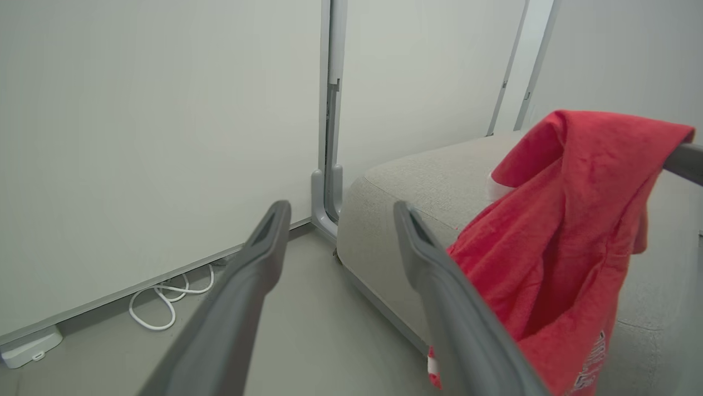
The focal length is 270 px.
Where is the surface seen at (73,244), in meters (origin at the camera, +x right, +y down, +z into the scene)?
(-0.531, 0.090, 0.492)

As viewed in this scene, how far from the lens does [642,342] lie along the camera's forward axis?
276 millimetres

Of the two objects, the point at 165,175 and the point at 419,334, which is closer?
the point at 419,334

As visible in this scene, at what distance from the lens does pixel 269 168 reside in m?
0.715

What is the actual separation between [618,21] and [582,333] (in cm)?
143.4

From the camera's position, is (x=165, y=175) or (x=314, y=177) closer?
(x=165, y=175)

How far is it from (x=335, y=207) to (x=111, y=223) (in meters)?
0.584

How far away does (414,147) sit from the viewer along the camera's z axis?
3.630 feet

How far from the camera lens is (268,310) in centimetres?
66.5

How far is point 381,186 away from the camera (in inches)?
21.48

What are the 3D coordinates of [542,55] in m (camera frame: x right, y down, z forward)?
(0.896, -0.669, 1.220)

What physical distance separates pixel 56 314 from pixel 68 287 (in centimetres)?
6.7

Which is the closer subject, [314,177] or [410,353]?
[410,353]

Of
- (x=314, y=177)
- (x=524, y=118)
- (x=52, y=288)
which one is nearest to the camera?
(x=52, y=288)

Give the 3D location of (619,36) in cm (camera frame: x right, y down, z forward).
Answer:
(105.0, -63.2, 98.2)

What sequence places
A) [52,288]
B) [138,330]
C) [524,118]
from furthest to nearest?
[524,118]
[138,330]
[52,288]

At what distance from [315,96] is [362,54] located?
187mm

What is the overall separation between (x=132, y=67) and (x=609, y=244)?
66.2 centimetres

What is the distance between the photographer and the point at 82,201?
1.565 feet

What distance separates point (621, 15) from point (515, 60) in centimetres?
41.4

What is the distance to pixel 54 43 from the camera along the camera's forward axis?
0.372 metres

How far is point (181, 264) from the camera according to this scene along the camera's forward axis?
65.8cm

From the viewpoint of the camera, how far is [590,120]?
156 mm
